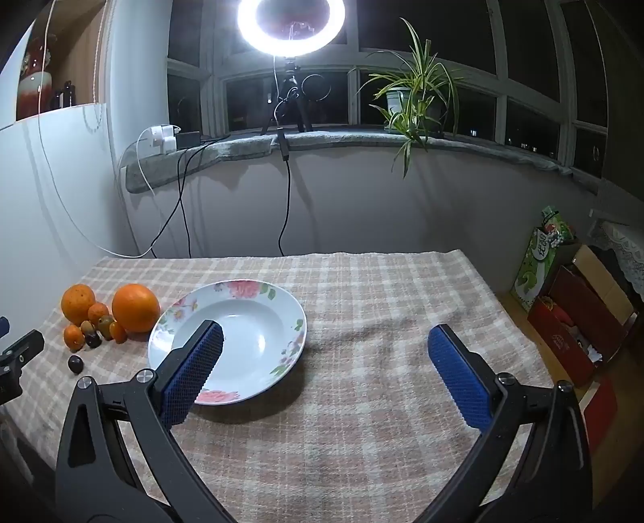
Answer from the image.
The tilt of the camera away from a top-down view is 59°.
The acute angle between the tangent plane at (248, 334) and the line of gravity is 87°.
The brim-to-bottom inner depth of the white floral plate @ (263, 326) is 2.7 centimeters.
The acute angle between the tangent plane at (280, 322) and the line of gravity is 60°.
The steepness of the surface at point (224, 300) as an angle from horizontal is 34°.
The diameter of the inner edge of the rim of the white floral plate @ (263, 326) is 16.4 centimeters.
